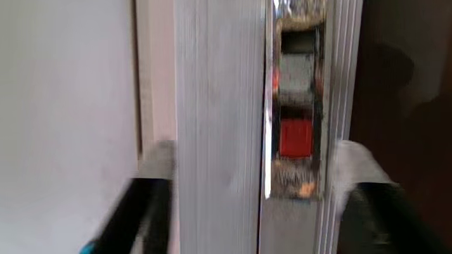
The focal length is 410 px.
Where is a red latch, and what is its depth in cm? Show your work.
Position in the image: (296, 136)
Edges: (296, 118), (296, 158)
Span in the image = 158 − 118 = 40 px
Actual span ≈ 1.4 cm
Distance = focal length × actual span ÷ span in the image = 410 × 1.4 ÷ 40 = 14.3 cm
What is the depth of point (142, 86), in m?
0.408
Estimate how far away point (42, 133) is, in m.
0.453
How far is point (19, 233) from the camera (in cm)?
49.8
